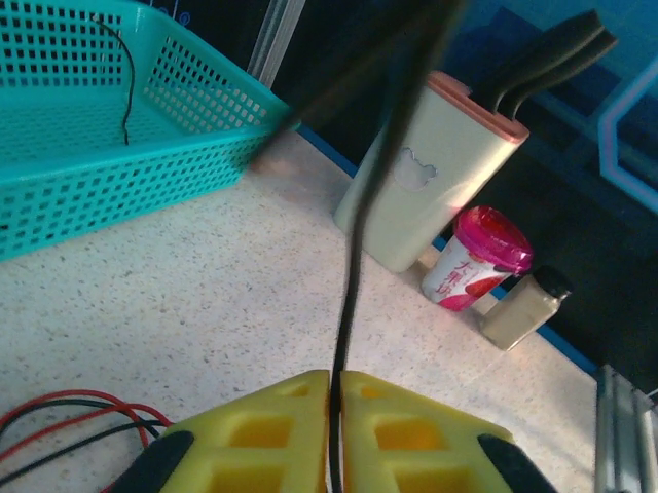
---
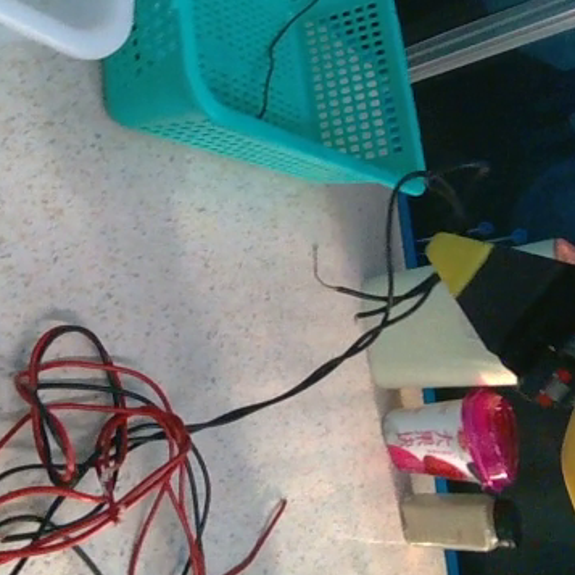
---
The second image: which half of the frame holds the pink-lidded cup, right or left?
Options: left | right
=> right
